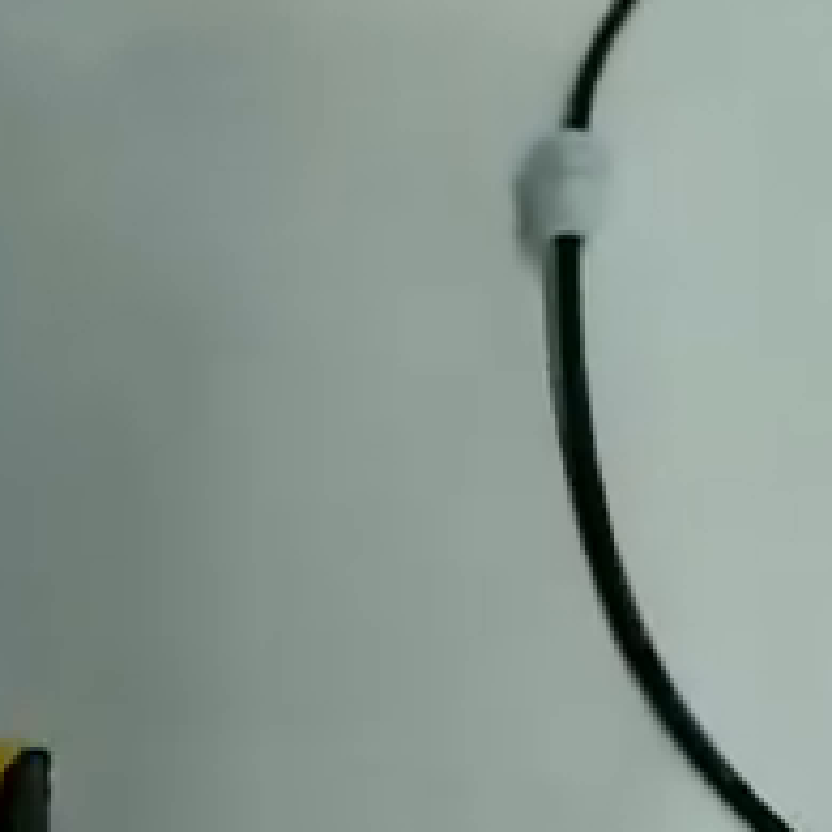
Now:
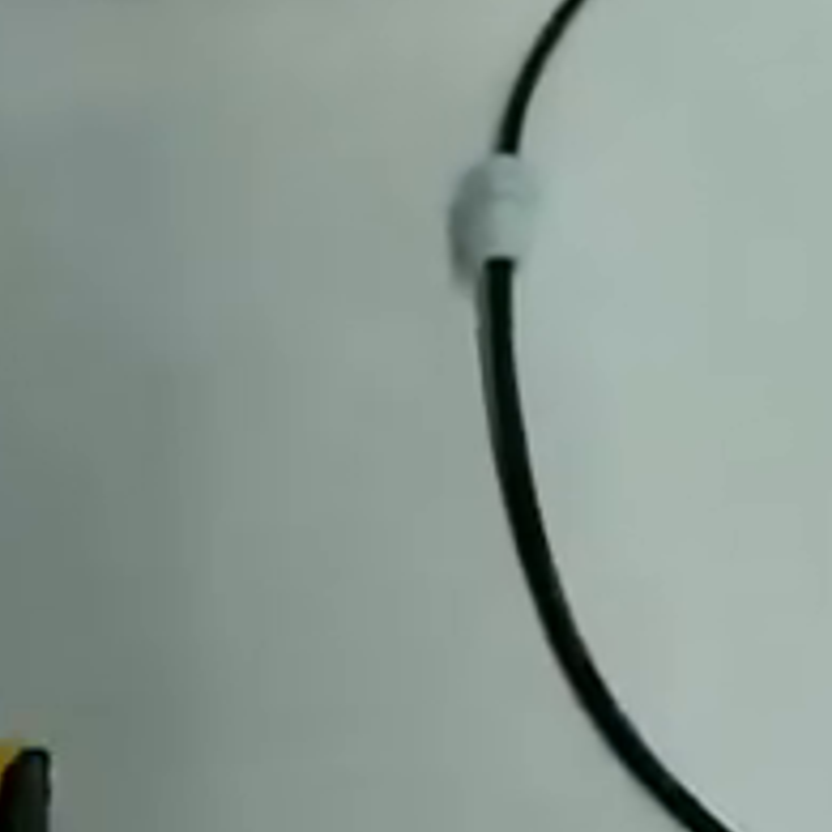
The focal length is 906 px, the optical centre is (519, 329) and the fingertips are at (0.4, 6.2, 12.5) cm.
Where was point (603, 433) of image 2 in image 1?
[668, 417]
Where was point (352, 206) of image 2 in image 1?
[418, 177]
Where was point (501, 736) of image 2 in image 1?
[539, 725]
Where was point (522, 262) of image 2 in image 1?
[591, 239]
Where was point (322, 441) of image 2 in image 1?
[383, 417]
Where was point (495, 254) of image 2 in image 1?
[563, 230]
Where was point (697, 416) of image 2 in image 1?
[761, 403]
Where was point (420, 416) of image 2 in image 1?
[477, 396]
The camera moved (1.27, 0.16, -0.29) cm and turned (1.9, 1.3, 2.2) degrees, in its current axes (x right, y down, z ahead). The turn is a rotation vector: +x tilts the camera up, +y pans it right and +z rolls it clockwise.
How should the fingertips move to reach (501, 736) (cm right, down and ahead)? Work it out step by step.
Same point in image 1: (539, 725)
Lens distortion: too large to triangulate
Estimated depth ≈ 19.5 cm
Right of the camera ≈ -0.4 cm
Down from the camera ≈ 9.4 cm
From the fingertips = (right, down, depth) − fingertips = (-0.4, 9.4, 19.5) − (0.4, 6.2, 12.5) = (-0.8, 3.2, 7.0) cm
Would closing now pinch that exact spot? no
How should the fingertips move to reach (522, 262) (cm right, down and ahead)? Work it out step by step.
Same point in image 1: (591, 239)
Lens distortion: small
With the camera's turn undone = (591, 239) rotated by (-1.9, -1.3, -2.2) degrees = (567, 267)
Shift in x = 567 − 522 = 45 px
Pixels from centre = 567 − 519 = 48 px
Depth = (focal length × move right − pixels from centre × move ahead) / shift = (906 × 1.27 − 48 × (-0.29)) / 45 = (1150.62 − (-13.92)) / 45 = 1164.54 / 45 = 25.9 cm
Right of the camera = (x − centre x) × depth / focal length = (522 − 519) × 25.9 / 906 = 0.1 cm
Down from the camera = (y − centre y) × depth / focal length = (262 − 329) × 25.9 / 906 = -1.9 cm
From the fingertips = (right, down, depth) − fingertips = (0.1, -1.9, 25.9) − (0.4, 6.2, 12.5) = (-0.3, -8.1, 13.4) cm
Would closing now pinch that exact spot? no
